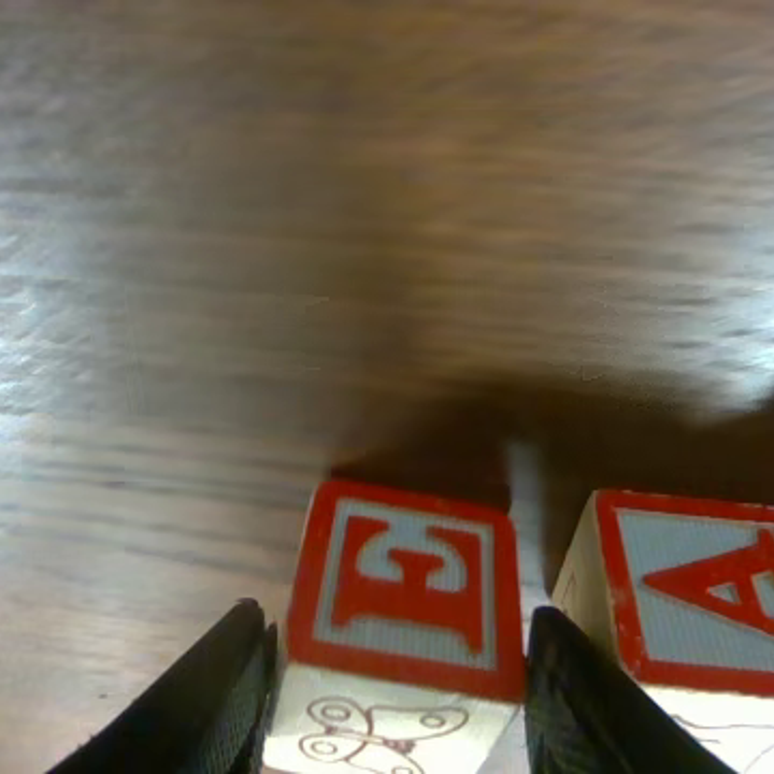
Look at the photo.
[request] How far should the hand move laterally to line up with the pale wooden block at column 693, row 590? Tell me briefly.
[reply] 3.7 cm to the right, roughly.
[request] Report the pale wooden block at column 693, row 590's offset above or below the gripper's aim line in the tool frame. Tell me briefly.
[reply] You need 1.3 cm up.
